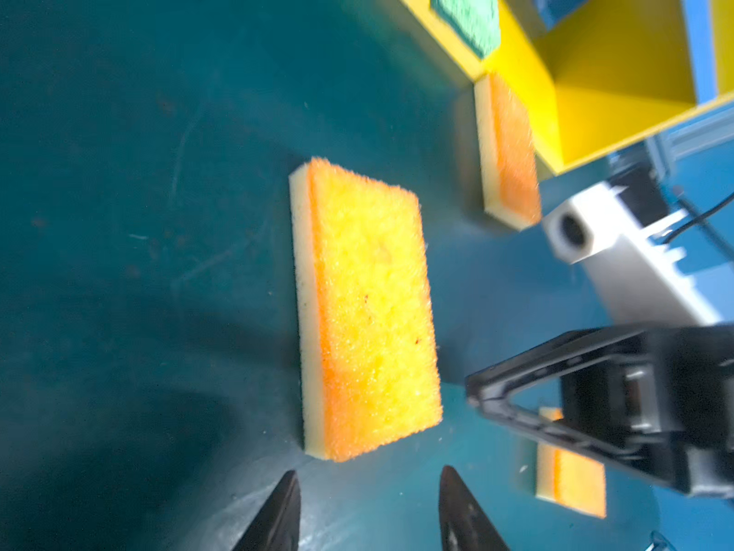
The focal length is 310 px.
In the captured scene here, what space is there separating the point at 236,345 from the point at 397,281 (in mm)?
76

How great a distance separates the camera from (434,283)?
20.1cm

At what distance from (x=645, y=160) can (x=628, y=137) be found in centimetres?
42.7

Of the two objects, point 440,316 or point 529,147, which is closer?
point 440,316

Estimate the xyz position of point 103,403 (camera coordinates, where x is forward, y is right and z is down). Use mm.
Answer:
(88, -77, 35)

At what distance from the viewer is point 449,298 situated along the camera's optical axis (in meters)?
0.210

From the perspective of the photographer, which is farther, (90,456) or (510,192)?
(510,192)

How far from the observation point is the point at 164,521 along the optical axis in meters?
0.091

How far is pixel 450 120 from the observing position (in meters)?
0.252

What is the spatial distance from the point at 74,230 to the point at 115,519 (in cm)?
8.0

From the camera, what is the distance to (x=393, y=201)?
15.8 cm

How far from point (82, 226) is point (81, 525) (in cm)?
7.9

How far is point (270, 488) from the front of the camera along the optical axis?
4.42 inches

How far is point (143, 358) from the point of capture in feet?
0.318

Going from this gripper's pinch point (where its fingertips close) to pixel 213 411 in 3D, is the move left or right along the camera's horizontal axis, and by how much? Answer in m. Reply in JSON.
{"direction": "left", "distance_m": 0.054}

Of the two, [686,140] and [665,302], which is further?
[686,140]

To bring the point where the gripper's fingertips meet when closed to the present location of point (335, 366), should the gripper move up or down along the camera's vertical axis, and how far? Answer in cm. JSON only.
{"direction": "up", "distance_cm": 2.5}

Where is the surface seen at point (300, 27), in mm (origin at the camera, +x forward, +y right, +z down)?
(168, -33, -116)

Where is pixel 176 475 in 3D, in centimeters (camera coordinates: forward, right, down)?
(9.5, -6.2, 6.0)

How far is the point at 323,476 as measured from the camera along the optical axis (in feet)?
0.418

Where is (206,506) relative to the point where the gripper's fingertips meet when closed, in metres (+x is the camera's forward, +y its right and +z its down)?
(0.009, -0.054, 0.013)

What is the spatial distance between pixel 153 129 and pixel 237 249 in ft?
0.151

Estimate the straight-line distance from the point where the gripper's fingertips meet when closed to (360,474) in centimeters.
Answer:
5.8

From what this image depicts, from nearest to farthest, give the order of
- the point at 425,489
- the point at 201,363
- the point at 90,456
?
the point at 90,456 → the point at 201,363 → the point at 425,489

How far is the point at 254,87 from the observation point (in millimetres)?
143

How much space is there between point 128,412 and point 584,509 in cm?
34.9

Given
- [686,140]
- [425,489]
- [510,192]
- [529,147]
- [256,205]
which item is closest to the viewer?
[256,205]
